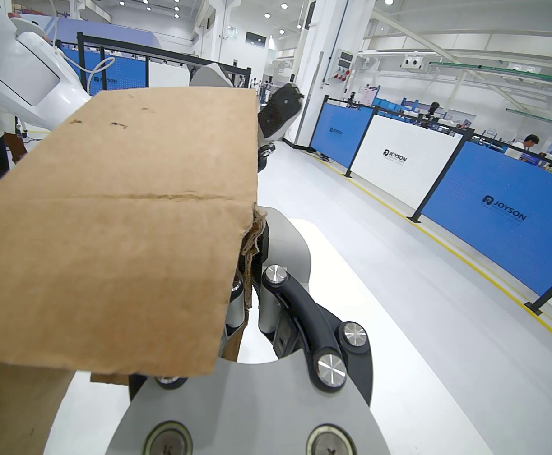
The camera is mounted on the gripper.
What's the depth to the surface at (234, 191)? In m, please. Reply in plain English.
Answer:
The camera is separated from the surface at (234, 191) by 0.066 m.
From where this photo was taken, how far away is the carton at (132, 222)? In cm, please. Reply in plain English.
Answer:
The z-distance from the camera to the carton at (132, 222) is 5.7 cm.
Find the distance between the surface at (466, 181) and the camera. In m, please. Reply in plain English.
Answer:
Seen from the camera, the surface at (466, 181) lies at a depth of 2.303 m.
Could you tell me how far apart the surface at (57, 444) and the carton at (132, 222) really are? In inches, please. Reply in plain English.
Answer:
From the surface at (57, 444) to the carton at (132, 222) it is 12.4 in.
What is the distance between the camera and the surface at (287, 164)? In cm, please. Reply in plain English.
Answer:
The surface at (287, 164) appears at a camera distance of 338.4 cm.
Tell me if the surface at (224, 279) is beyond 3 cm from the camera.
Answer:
yes
